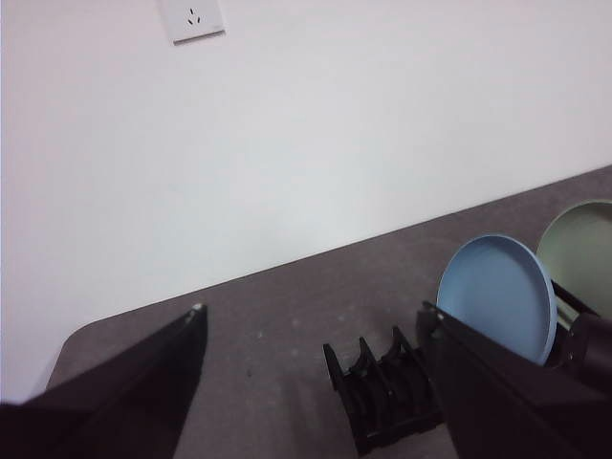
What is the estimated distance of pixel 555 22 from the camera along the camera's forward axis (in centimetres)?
86.7

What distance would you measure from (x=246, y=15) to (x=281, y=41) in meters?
0.071

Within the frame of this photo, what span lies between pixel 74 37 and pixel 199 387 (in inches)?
23.10

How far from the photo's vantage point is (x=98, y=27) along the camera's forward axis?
2.276ft

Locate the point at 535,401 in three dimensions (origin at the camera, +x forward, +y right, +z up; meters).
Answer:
(0.078, 0.040, -0.031)

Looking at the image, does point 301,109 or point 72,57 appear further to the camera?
point 301,109

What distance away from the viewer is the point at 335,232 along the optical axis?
37.18 inches

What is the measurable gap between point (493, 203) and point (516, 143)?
0.450 feet

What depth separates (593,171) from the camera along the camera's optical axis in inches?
39.96

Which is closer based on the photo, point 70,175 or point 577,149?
point 70,175

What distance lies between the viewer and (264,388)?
648 millimetres

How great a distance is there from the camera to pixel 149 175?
2.628 feet

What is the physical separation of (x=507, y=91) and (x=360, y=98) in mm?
317

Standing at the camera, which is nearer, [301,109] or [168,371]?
[168,371]

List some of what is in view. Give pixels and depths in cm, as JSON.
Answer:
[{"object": "black plate rack", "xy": [382, 403], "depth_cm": 56.4}, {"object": "sage-green plate", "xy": [583, 249], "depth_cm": 61.4}, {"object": "blue plate", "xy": [496, 296], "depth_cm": 57.6}]

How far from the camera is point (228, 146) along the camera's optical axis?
816mm

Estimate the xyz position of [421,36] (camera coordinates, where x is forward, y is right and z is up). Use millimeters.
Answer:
(819, 203, 363)

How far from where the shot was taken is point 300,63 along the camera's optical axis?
78.9 cm
